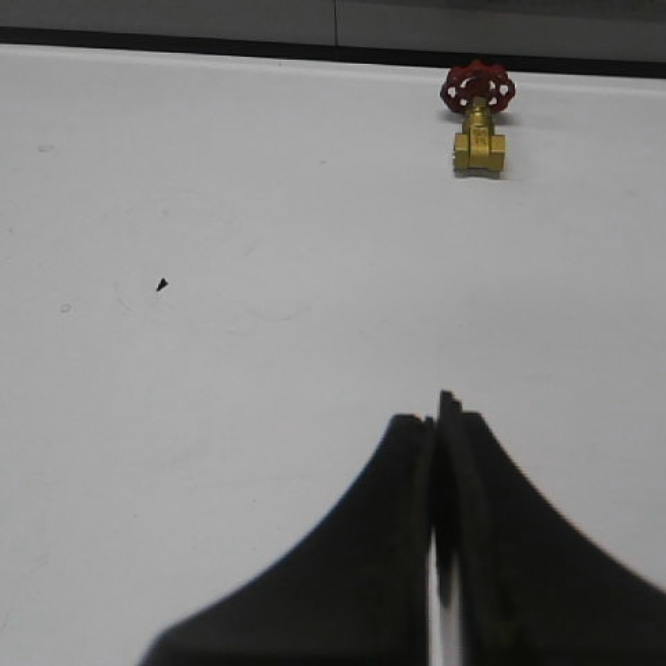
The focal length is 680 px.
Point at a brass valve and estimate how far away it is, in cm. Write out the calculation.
Location: (477, 90)
Opposite edges: (475, 170), (479, 61)
Size in pixels = sqrt((479 - 475)^2 + (170 - 61)^2) = 109 px
Real size: about 7.5 cm
Depth = focal length * real size / size in pixels = 680 * 7.5 / 109 = 46.8 cm
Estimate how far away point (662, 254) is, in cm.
43.4
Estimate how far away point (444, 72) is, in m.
0.538
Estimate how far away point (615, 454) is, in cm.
34.8
